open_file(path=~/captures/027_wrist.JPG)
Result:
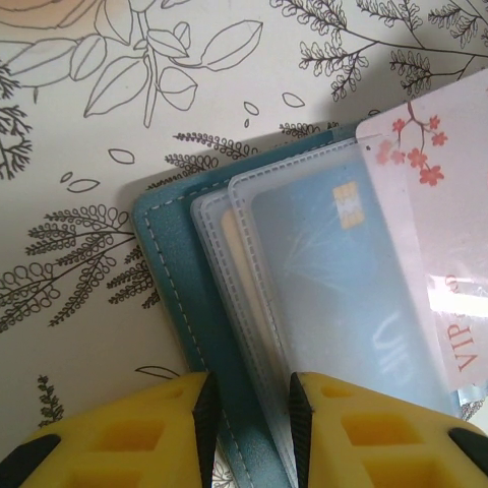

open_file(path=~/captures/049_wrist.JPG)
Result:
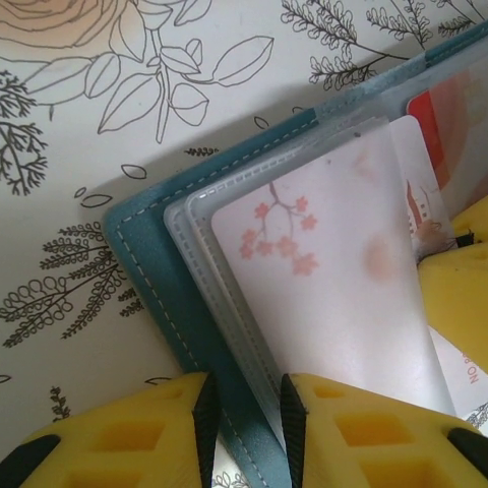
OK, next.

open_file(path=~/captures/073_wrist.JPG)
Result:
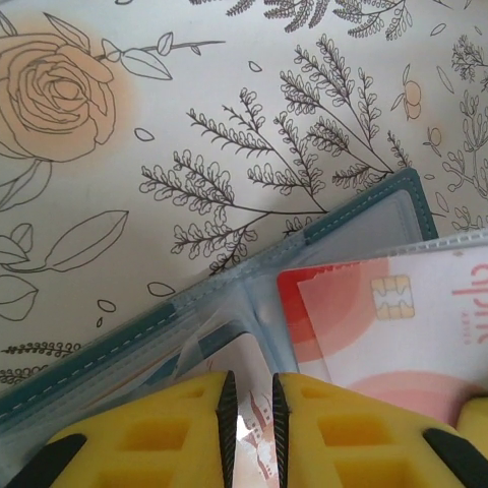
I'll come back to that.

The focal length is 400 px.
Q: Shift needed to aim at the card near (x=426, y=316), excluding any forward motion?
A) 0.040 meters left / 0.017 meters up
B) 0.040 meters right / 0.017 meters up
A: B
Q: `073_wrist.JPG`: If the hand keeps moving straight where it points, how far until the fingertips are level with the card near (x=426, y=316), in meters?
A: 0.006 meters.
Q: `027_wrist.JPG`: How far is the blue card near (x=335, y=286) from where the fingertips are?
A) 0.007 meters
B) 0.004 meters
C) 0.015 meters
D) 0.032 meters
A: D
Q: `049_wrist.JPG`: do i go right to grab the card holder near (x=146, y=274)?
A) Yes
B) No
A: B
